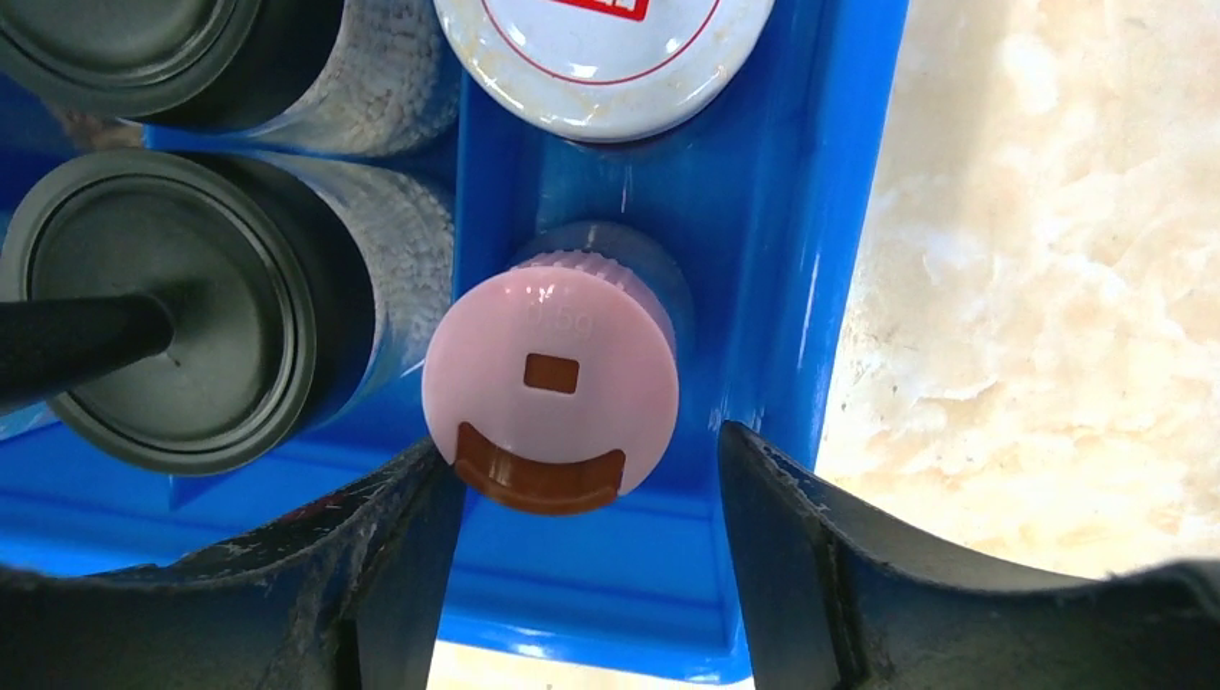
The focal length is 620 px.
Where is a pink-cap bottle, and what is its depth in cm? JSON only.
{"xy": [553, 351], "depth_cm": 10.9}
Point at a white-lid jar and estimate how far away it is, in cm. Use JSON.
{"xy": [603, 68], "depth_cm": 10.8}
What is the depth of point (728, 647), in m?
0.153
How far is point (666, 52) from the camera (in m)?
0.106
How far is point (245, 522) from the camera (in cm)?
18.2
